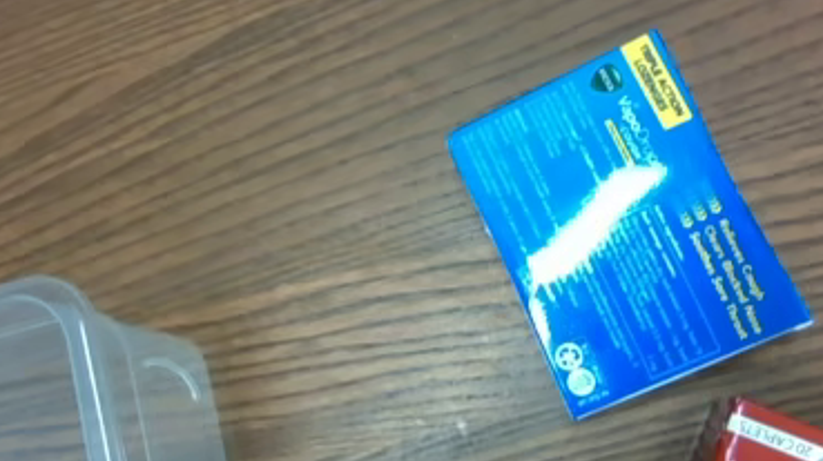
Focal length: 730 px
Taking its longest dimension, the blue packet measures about 11.0 cm.
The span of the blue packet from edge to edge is 7.7 cm.
